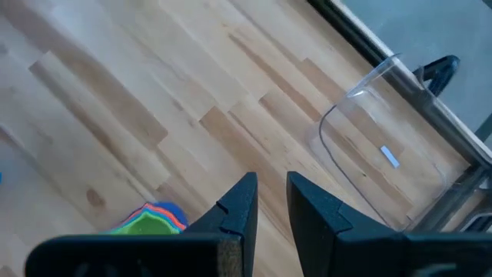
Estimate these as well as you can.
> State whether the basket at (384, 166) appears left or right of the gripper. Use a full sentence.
With respect to the fingers, the basket at (384, 166) is located on the right.
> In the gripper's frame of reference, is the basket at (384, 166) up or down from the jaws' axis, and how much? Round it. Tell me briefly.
Go 0.13 metres down.
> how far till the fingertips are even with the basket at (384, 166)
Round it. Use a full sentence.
Along where the gripper points, the separation between its tips and the basket at (384, 166) is 0.28 metres.
